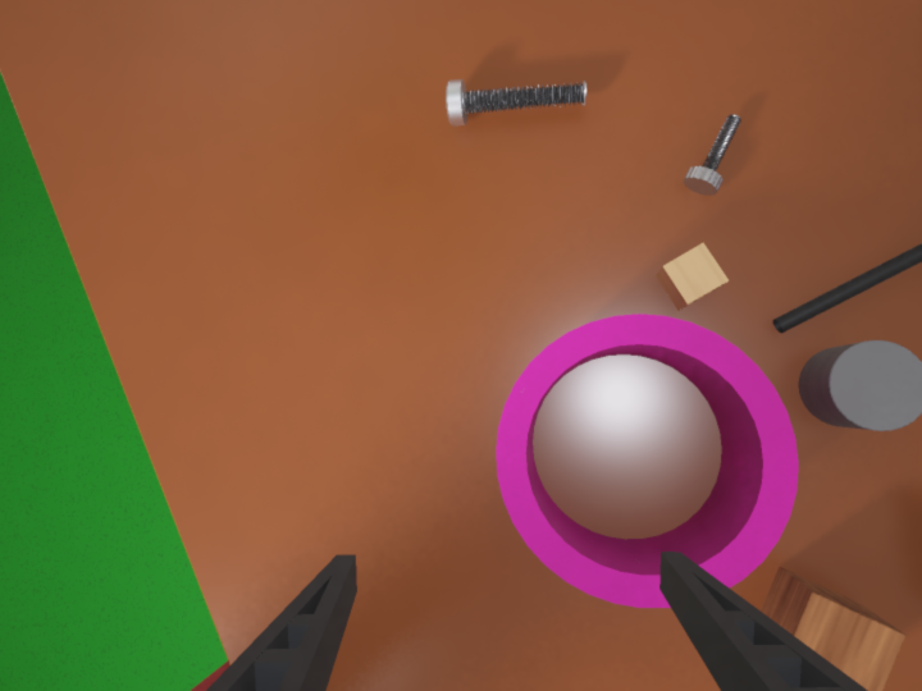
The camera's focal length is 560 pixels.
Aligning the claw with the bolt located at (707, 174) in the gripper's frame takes 8.8 centimetres right and 10.8 centimetres up.
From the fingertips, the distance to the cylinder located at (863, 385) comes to 15.2 centimetres.
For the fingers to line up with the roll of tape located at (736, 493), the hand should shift 8.7 centimetres right.
